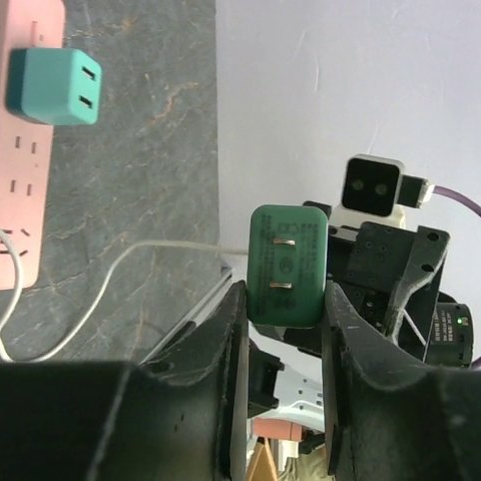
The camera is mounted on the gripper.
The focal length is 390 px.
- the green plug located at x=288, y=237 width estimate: 2.6 cm
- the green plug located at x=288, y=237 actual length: 4.0 cm
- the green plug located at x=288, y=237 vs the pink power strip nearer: the green plug
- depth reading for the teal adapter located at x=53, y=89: 22.6 cm
